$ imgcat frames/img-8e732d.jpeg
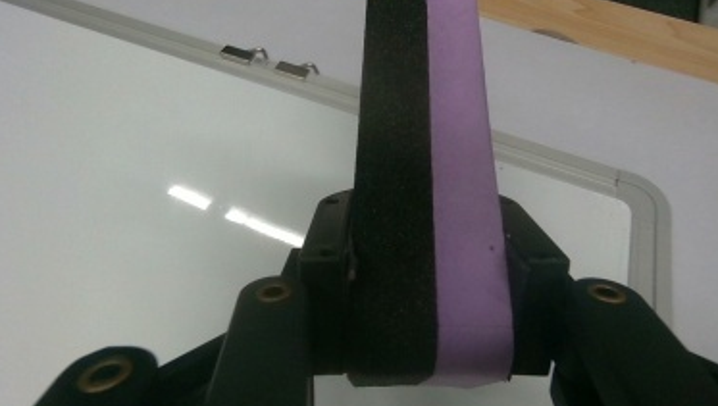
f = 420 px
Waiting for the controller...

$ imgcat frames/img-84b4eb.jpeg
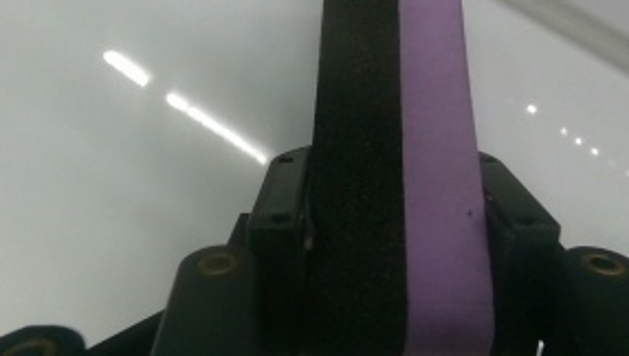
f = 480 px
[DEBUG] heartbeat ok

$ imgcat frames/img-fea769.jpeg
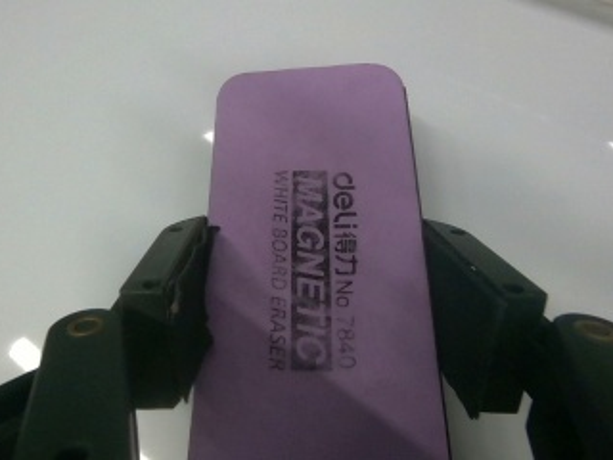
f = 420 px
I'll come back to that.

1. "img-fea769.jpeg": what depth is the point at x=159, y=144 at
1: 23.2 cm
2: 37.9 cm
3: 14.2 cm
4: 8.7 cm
3
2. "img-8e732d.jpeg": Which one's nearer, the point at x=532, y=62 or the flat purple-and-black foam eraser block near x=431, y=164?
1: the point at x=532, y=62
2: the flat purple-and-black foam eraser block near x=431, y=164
2
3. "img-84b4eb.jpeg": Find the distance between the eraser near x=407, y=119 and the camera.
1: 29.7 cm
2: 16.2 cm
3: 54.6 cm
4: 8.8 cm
4
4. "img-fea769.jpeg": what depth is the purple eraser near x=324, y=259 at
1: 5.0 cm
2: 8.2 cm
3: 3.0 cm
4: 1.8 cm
2
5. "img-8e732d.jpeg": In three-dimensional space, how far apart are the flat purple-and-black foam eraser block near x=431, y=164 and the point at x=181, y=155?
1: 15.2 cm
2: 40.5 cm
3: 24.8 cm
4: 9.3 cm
1
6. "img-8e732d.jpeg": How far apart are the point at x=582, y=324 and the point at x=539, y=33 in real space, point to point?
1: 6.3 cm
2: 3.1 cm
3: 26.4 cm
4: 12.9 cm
3
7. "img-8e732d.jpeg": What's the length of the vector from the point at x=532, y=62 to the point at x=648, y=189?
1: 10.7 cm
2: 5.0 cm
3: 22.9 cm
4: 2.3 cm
1
